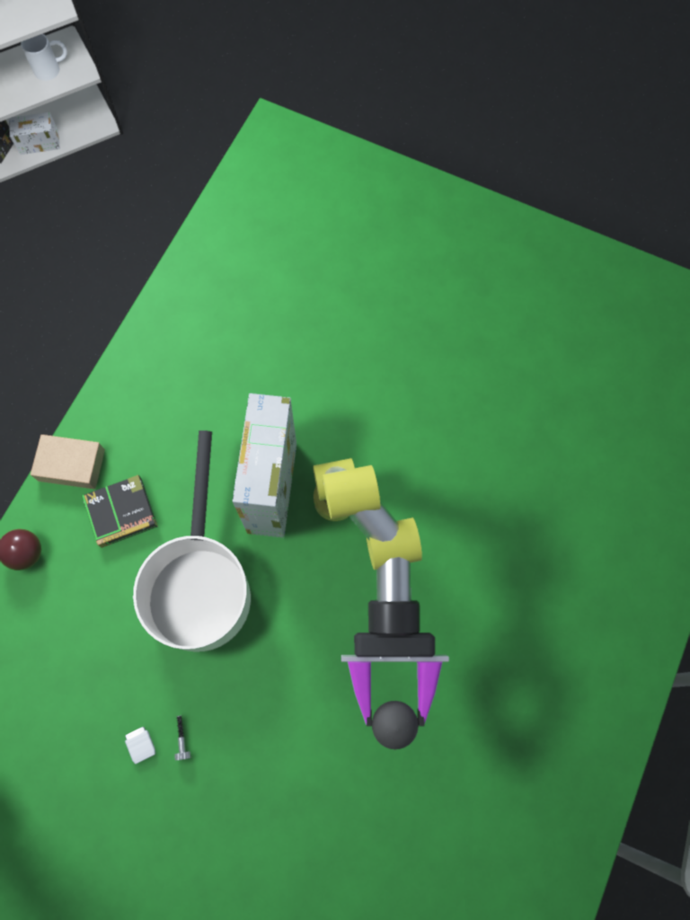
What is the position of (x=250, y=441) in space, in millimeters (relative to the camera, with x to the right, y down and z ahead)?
(-138, -27, 1180)

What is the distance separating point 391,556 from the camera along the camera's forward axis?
3.256 feet

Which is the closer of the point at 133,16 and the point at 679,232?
the point at 679,232

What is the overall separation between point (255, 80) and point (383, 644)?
2115 millimetres

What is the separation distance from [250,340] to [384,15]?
169.8cm

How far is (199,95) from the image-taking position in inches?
98.80

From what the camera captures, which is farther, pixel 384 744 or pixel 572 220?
pixel 572 220

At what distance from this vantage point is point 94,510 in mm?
1338

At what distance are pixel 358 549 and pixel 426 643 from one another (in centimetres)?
38.4

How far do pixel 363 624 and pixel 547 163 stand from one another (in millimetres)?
1729

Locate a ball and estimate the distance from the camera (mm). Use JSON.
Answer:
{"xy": [20, 549], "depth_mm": 1278}

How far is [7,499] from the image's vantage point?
2.12 metres

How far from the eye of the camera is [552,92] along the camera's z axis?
253.2cm

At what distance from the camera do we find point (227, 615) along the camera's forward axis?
51.61 inches

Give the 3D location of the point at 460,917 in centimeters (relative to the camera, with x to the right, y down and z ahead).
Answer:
(16.9, 66.9, 118.9)

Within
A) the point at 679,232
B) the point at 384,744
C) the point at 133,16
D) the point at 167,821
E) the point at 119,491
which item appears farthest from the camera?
the point at 133,16

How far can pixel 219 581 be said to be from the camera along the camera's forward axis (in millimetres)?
1327

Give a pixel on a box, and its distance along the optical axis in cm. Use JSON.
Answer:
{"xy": [67, 462], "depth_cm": 134.8}

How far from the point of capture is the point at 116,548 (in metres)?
1.34
